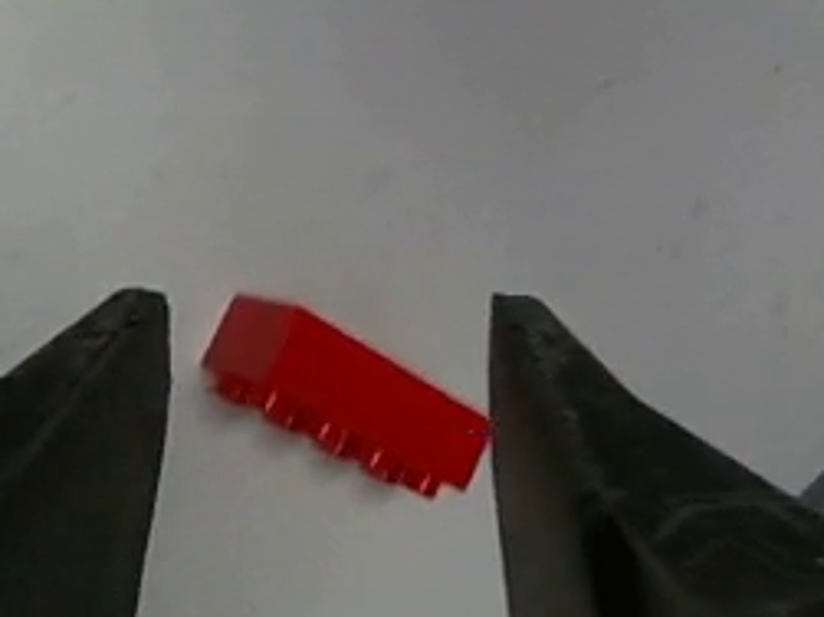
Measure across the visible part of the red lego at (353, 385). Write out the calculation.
Physical size ≈ 2.5 cm
Edge pixels: (323, 443), (374, 347)
Size in the image = sqrt((374 - 323)^2 + (443 - 347)^2) = 109 px
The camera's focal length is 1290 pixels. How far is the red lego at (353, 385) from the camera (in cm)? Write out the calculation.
Depth = focal length * physical size / size in the image = 1290 * 2.5 / 109 = 29.6 cm
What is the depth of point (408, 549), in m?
0.34
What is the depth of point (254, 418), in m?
0.31
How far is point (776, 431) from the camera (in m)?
0.42
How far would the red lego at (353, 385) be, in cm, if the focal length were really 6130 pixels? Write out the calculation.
Depth = focal length * physical size / size in the image = 6130 * 2.5 / 109 = 140.6 cm
